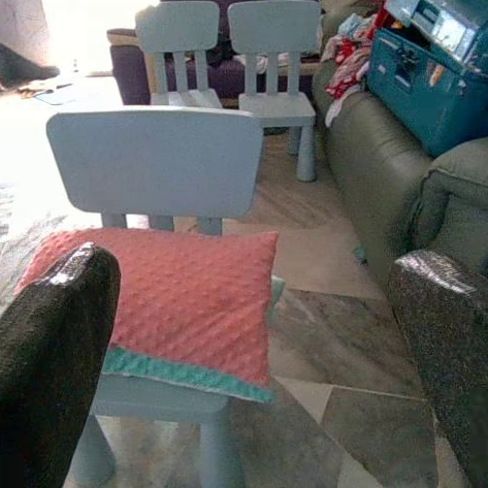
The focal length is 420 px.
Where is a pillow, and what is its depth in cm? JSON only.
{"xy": [191, 328], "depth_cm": 59.8}
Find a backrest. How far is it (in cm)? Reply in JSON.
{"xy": [158, 162], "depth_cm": 72.8}
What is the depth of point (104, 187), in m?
0.764
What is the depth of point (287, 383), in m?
1.023
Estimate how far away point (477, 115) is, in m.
0.816
